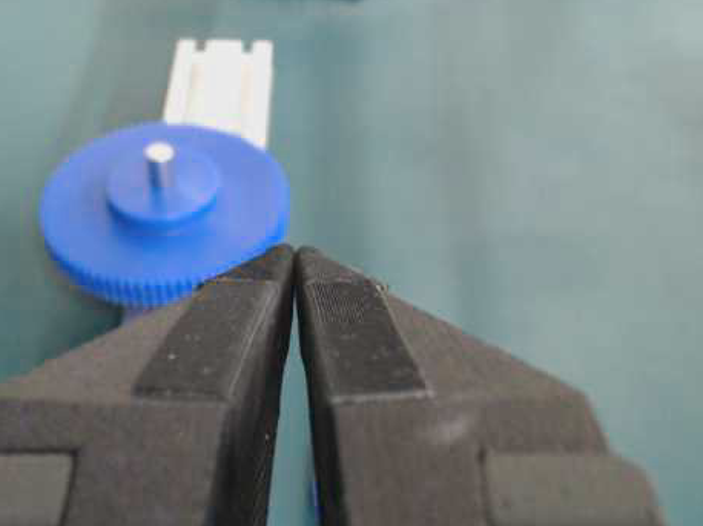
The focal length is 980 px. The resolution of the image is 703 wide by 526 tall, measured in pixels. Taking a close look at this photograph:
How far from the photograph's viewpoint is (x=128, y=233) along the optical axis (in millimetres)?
442

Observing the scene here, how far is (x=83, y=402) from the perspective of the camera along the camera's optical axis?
0.316 ft

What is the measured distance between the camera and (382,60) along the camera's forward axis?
0.700m

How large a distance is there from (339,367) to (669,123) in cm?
59.6

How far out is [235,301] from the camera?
131 mm

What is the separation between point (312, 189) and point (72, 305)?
0.160m

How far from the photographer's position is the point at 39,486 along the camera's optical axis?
3.48 inches

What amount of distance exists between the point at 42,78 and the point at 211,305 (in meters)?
0.577

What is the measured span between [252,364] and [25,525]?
0.131 ft

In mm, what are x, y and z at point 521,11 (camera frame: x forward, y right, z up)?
(770, 134, 199)

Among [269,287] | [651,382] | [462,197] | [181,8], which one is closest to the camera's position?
[269,287]

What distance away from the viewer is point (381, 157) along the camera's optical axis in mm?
603

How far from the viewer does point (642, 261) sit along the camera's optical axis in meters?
0.536

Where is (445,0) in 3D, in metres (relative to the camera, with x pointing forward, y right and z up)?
(0.778, 0.076, 0.210)

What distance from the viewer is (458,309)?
50.3 cm

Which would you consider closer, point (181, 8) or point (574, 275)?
point (574, 275)

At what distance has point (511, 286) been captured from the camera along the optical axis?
516 mm

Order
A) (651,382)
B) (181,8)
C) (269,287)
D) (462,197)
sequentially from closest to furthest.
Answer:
(269,287), (651,382), (462,197), (181,8)

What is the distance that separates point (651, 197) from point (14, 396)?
533 millimetres

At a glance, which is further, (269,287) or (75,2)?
(75,2)

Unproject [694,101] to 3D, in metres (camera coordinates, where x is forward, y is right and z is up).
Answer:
(0.679, 0.238, 0.112)

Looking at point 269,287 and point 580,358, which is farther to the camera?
point 580,358
